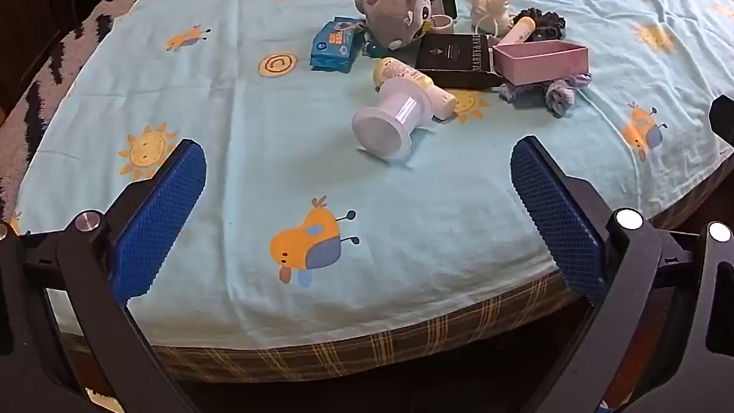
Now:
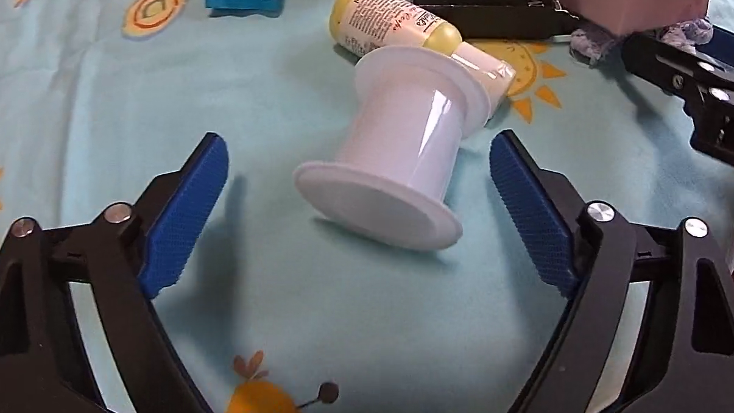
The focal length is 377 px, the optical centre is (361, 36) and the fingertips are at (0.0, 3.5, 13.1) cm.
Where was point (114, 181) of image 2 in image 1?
[260, 135]
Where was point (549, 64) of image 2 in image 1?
[483, 100]
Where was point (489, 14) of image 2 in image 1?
[454, 75]
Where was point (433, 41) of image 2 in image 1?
[418, 83]
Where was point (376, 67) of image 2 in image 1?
[387, 86]
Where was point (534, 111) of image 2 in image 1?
[467, 119]
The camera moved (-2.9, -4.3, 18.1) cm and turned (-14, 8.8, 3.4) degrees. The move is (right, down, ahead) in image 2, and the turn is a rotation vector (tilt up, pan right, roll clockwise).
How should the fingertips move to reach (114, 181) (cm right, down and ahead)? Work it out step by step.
Same point in image 1: (260, 135)
Lens distortion: too large to triangulate
Estimated depth ≈ 12.1 cm
Right of the camera ≈ -10.1 cm
Down from the camera ≈ 5.9 cm
From the fingertips = (right, down, depth) − fingertips = (-10.1, 5.9, 12.1) − (0.0, 3.5, 13.1) = (-10.1, 2.4, -1.0) cm
Between the fingers? no
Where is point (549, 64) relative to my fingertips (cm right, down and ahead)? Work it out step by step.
Same point in image 1: (483, 100)
Lens distortion: significant, but it mostly cancels in the depth
Without the rotation = (483, 100) rotated by (14, -8.8, -3.4) degrees = (421, 1)
Disparity in x = 421 − 549 = -128 px
Pixels from centre = 421 − 361 = 60 px
Depth = (focal length × move right − pixels from centre × move ahead) / disparity = (377 × (-2.9) − 60 × 18.1) / (-128) = (-1093.3 − 1086) / (-128) = -2179.3 / (-128) = 17.0 cm
Right of the camera ≈ 9.3 cm
Down from the camera ≈ 1.4 cm
From the fingertips = (right, down, depth) − fingertips = (9.3, 1.4, 17.0) − (0.0, 3.5, 13.1) = (9.3, -2.1, 3.9) cm
Between the fingers? no
